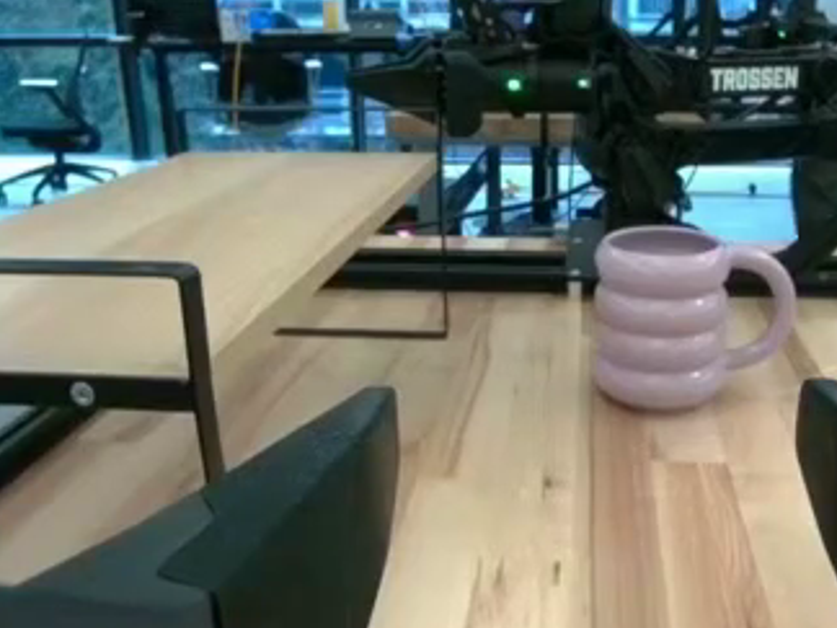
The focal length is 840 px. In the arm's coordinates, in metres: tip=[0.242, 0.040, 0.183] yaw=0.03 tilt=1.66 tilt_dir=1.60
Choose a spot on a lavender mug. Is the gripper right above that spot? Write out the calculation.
Lavender mug: pixel (678, 314)
Where the gripper would land: below the image
Error right in the image ≈ 0.087 m
Error up in the image ≈ 0.398 m
Image right, in the arm's axes = (cos(yaw), sin(yaw)) = (cos(0.03), sin(0.03)) = (1.000, 0.030)
Image up, in the arm's axes = (-sin(yaw), cos(yaw)) = (-0.030, 1.000)
Move = error right × image right + error up × image up = 0.087 × (1.000, 0.030) + 0.398 × (-0.030, 1.000) = (0.075, 0.401) m
Target = tip + move = (0.242, 0.040) + (0.075, 0.401) = (0.317, 0.441) m
Distance to move = √(0.075² + 0.401²) = 0.408 m
Lined up (within 0.02 m)? 0.408 ≥ 0.02, so no
